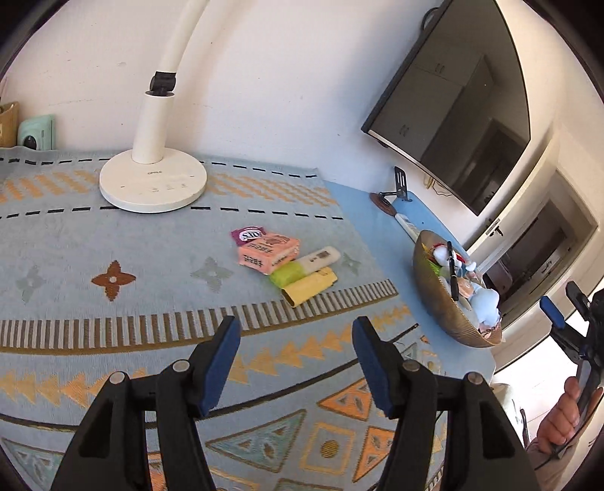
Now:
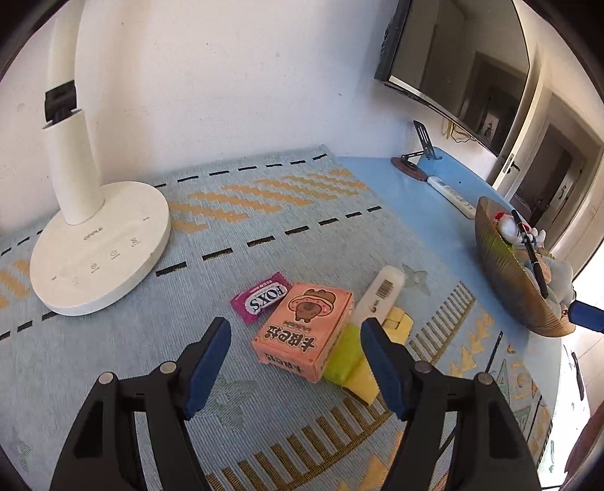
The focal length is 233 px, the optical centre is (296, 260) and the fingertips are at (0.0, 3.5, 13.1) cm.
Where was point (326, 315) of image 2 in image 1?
[282, 244]
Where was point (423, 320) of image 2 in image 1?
[347, 285]
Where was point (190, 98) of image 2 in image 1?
[236, 111]
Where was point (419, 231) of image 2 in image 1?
[368, 241]
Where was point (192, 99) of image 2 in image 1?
[237, 112]
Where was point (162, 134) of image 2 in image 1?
[209, 128]
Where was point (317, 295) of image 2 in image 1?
[280, 237]
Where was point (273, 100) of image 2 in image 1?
[289, 128]
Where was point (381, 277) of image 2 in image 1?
[323, 249]
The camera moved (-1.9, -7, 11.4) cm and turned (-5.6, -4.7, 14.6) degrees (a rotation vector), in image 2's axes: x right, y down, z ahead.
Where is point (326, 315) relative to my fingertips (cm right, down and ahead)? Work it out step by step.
In image 1: (282, 244)
Lens distortion: small
With the camera's turn undone = (282, 244) rotated by (5.6, 4.7, -14.6) degrees = (294, 223)
Parallax in y = 223 - 315 = -92 px
Pixels from centre = 223 - 260 = -37 px
Depth = (focal length · move down - pixels from centre · move ahead) / parallax = (233 · (-7) - (-37) · 11.4) / (-92) = (-1631 - (-421.8)) / (-92) = -1209.2 / (-92) = 13.1 cm
Right of the camera = (x - centre x) · depth / focal length = (326 - 296) · 13.1 / 233 = 1.7 cm
Down from the camera = (y - centre y) · depth / focal length = (315 - 260) · 13.1 / 233 = 3.1 cm
From the fingertips = (right, down, depth) - fingertips = (1.7, 3.1, 13.1) - (0.0, 3.5, 13.1) = (1.7, -0.4, 0.0) cm
Between the fingers? yes
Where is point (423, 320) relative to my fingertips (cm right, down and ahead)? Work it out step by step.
In image 1: (347, 285)
Lens distortion: too large to triangulate
Depth ≈ 17.8 cm
Right of the camera ≈ 11.3 cm
Down from the camera ≈ 5.3 cm
From the fingertips = (right, down, depth) - fingertips = (11.3, 5.3, 17.8) - (0.0, 3.5, 13.1) = (11.3, 1.8, 4.7) cm
Between the fingers? no
